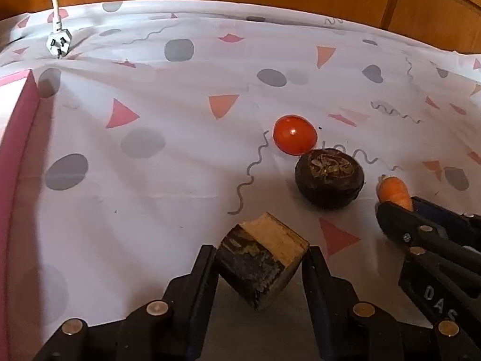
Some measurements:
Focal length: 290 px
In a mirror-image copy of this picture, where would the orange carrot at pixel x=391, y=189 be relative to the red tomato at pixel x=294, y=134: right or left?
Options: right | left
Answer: left
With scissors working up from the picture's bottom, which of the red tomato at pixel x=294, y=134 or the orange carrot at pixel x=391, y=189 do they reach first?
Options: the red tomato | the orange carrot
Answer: the orange carrot
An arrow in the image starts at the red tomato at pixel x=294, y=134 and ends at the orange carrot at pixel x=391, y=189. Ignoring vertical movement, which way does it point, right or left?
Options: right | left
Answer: right
